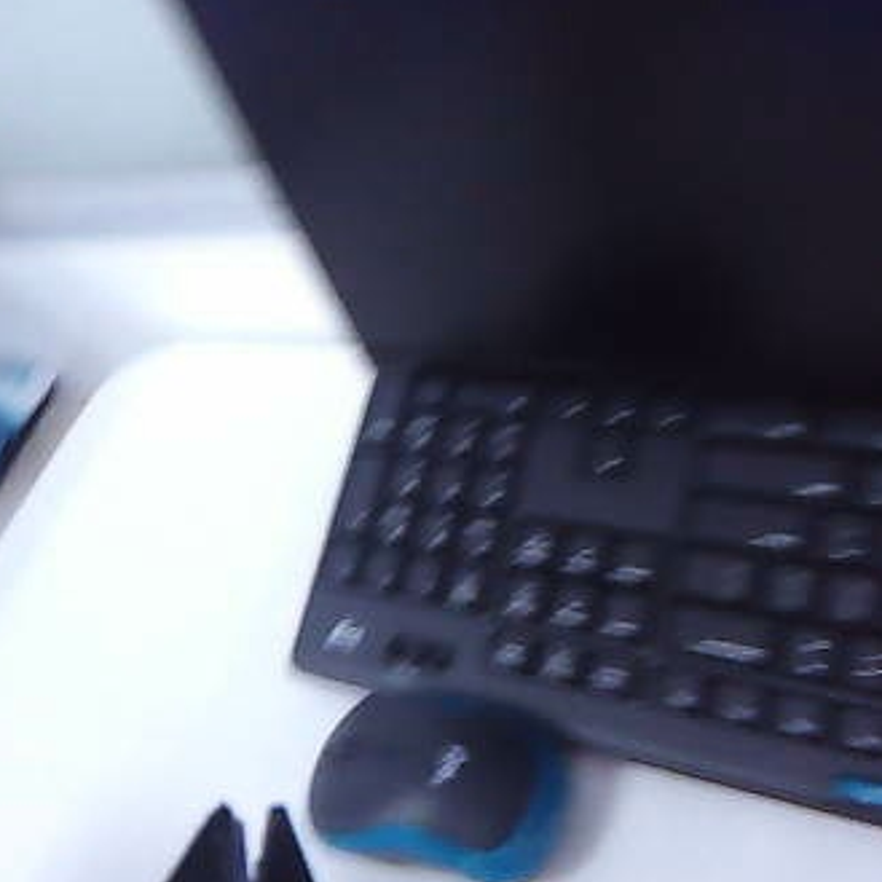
Q1. Need to know how long the black-and-blue mouse is before moving on.
A1. 90 millimeters

Q2. Measure how far the black keyboard near (789, 572) and the black-and-blue mouse near (441, 781) are from each other.
A2. 134 millimeters

Q3. Compared to 100 millimeters, is the black-and-blue mouse wider?
A3. No

Q4. please estimate depth for the black-and-blue mouse
A4. 406 millimeters

Q5. How much distance separates the camera from the black keyboard?
A5. 401 millimeters

